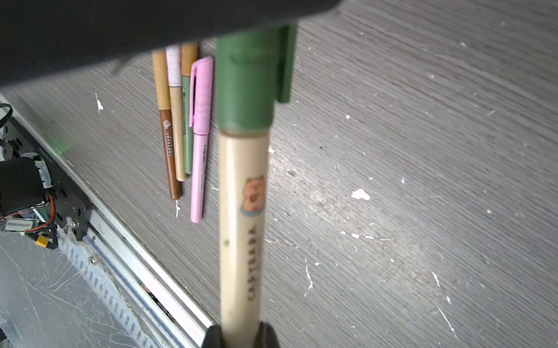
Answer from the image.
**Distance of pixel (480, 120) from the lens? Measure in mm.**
~183 mm

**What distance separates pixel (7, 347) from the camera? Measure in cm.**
~62.8 cm

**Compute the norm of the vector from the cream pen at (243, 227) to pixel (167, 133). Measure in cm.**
~22.9 cm

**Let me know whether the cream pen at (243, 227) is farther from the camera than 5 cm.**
yes

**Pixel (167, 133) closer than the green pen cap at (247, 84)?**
no

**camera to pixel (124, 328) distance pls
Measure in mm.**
~395 mm

